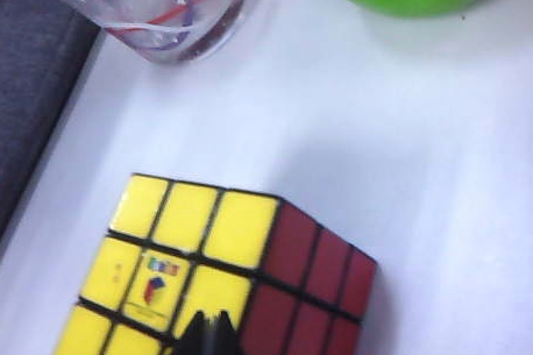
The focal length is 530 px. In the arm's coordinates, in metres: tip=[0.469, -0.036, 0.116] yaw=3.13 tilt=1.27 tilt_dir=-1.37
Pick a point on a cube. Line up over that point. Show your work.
Cube: pixel (187, 247)
Going straight down, the gripper lands: below the picture
Gap right in the picture ≈ -0.023 m
Gap up in the picture ≈ 0.026 m
Picture right, in the arm's axes = (cos(yaw), sin(yaw)) = (cos(3.13), sin(3.13)) = (-1.000, 0.012)
Picture up, in the arm's axes = (-sin(yaw), cos(yaw)) = (-0.012, -1.000)
Move = gap right · picture right + gap up · picture up = -0.023 · (-1.000, 0.012) + 0.026 · (-0.012, -1.000) = (0.023, -0.026) m
Goal = tip + move = (0.469, -0.036) + (0.023, -0.026) = (0.492, -0.062) m
Length of the move = √(0.023² + (-0.026)²) = 0.035 m
Lined up already (within 0.02 m)? 0.035 ≥ 0.02, so no
